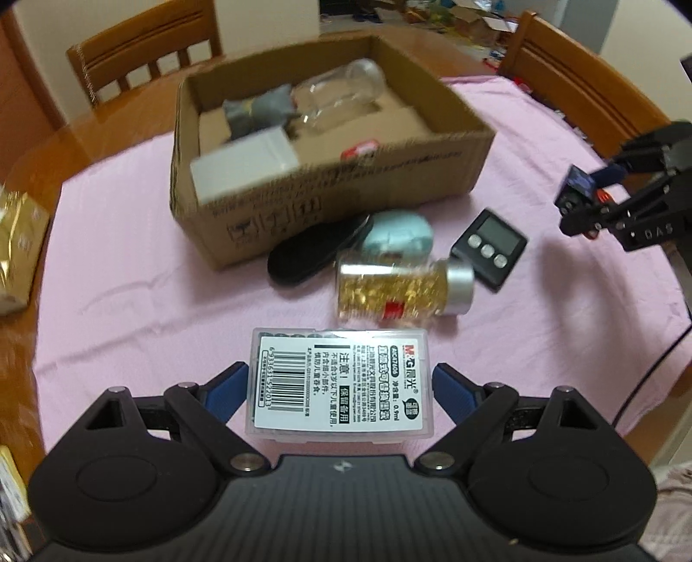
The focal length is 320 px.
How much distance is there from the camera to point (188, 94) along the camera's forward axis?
0.290 m

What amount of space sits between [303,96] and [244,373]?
0.897 ft

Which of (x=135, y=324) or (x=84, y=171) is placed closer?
(x=135, y=324)

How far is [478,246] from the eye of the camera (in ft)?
0.822

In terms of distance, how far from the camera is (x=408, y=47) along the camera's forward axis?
455mm

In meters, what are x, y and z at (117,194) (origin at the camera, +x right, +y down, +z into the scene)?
(-0.259, -0.111, 0.293)

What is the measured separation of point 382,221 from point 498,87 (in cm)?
36.8

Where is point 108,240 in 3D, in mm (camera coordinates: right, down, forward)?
(-240, -51, 265)

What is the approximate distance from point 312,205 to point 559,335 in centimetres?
22.5

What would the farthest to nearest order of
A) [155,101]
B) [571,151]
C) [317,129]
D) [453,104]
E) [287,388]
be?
[155,101]
[571,151]
[317,129]
[453,104]
[287,388]

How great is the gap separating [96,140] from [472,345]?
0.573 meters

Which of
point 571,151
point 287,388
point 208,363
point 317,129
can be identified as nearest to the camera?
point 287,388

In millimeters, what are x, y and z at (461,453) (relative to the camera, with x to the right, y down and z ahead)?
(27, 36, 62)

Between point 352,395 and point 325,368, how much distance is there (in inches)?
0.68

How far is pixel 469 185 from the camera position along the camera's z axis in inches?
10.60

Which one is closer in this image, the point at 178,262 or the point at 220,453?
the point at 220,453

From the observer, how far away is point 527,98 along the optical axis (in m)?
0.375

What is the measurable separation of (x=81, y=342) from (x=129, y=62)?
2.355ft

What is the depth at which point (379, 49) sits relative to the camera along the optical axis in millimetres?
325

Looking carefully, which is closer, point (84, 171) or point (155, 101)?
point (84, 171)

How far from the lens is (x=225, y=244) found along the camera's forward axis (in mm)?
222

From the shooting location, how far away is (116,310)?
0.761 feet

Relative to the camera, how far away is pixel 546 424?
69 millimetres
